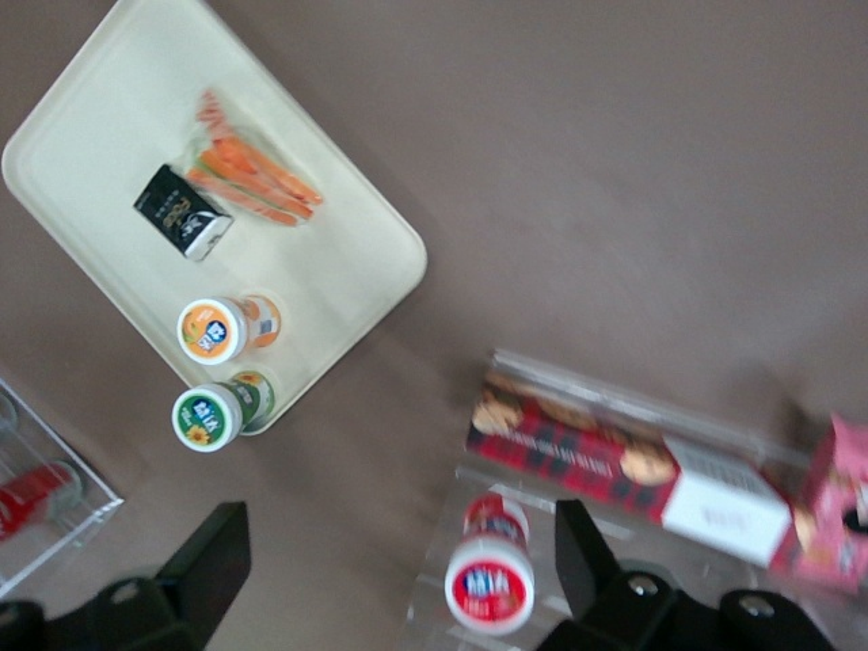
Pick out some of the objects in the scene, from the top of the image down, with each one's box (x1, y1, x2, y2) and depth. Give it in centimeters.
white tray: [3, 0, 426, 431], 49.9 cm
bag of carrots: [186, 90, 323, 225], 46.5 cm
orange white small bottle: [176, 294, 281, 365], 42.1 cm
clear plastic bin: [397, 351, 868, 651], 46.2 cm
green white small bottle: [172, 370, 274, 453], 43.0 cm
red cookie box: [467, 372, 792, 566], 34.9 cm
clear plastic bin: [0, 378, 123, 598], 54.9 cm
pink package: [792, 415, 868, 593], 38.5 cm
red bottle: [0, 461, 81, 541], 50.8 cm
orange white small bottle: [445, 494, 534, 636], 31.7 cm

